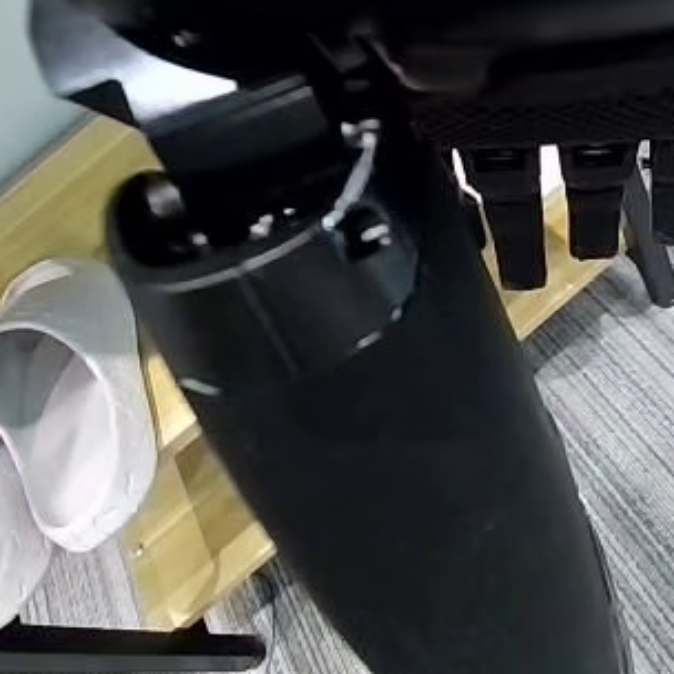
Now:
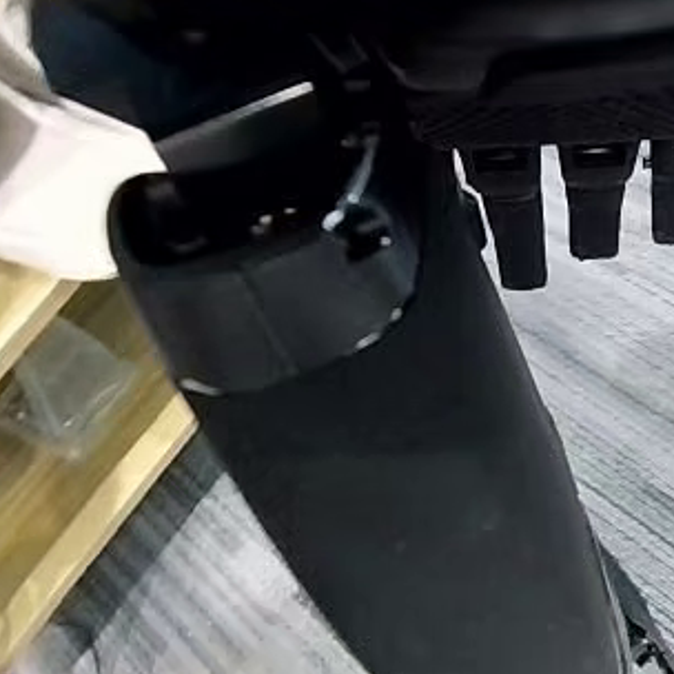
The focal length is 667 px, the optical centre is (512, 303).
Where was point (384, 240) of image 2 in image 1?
on the gripper
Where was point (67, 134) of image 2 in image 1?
hidden
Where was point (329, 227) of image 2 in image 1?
on the gripper
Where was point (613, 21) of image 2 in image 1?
on the gripper
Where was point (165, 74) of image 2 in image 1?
on the gripper
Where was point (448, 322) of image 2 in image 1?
on the gripper
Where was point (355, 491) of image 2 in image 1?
on the gripper
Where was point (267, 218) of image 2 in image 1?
on the gripper
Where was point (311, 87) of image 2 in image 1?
on the gripper
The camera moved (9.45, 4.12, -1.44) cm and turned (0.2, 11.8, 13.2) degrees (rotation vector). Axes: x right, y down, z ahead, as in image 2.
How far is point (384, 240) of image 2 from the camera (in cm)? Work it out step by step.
Match in image 1: it moves with the camera, so can't triangulate
Depth ≈ 5.3 cm
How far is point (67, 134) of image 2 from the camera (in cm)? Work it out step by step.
Match in image 1: hidden, so can't triangulate
Depth ≈ 40.9 cm
